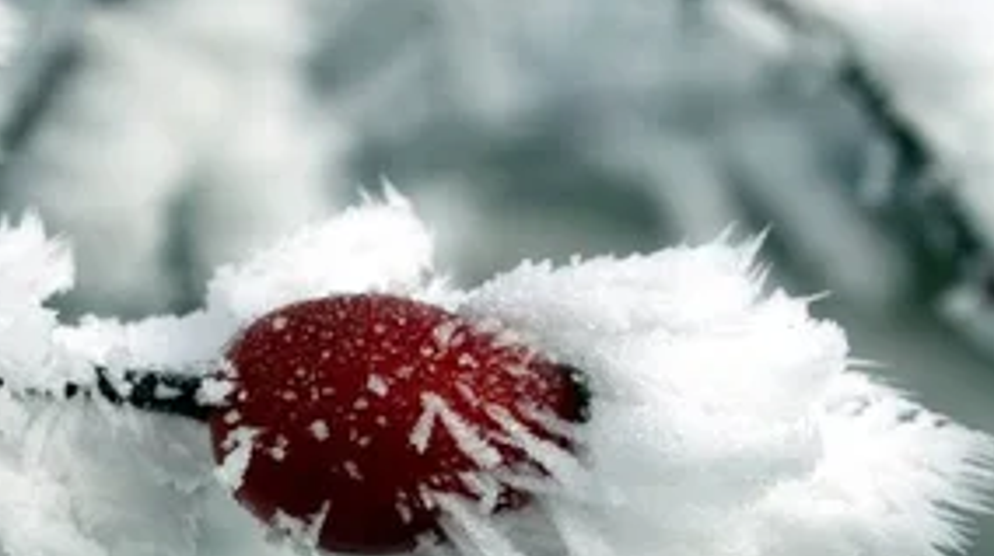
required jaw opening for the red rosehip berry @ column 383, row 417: 1cm
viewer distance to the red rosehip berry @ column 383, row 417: 13cm
